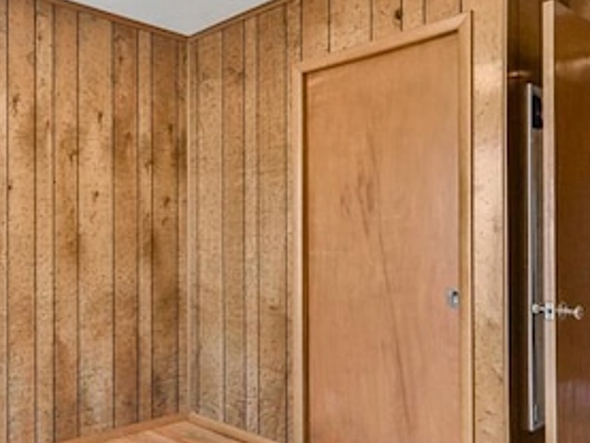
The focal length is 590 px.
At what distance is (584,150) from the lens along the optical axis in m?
2.59

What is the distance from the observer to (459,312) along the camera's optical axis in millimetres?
2628

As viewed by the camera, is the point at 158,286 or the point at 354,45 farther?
the point at 158,286

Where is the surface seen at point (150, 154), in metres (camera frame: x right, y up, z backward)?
(-0.90, 0.41, -3.51)

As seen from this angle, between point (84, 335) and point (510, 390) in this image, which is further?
point (84, 335)

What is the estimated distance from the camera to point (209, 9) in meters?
3.36

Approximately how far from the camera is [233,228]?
3.51 m

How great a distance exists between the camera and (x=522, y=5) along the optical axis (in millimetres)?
2638

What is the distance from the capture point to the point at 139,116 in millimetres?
3464

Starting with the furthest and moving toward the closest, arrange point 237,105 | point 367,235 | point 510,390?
point 237,105
point 367,235
point 510,390

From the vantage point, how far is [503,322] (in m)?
2.49

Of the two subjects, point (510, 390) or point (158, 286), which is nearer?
point (510, 390)

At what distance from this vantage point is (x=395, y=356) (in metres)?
2.85

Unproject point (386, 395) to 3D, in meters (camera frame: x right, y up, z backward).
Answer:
(0.40, -0.82, -2.86)

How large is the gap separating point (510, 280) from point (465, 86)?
796mm

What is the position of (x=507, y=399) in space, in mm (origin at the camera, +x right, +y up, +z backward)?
(791, -696, -2475)

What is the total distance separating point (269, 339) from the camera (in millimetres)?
3321

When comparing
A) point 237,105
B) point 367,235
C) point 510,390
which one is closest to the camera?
point 510,390

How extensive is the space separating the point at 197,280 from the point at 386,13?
1.85 m

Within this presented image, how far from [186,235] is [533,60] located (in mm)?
2070

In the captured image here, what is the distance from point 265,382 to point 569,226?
1.71 metres

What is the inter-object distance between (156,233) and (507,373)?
203 centimetres

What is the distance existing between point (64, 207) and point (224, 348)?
1.27 m
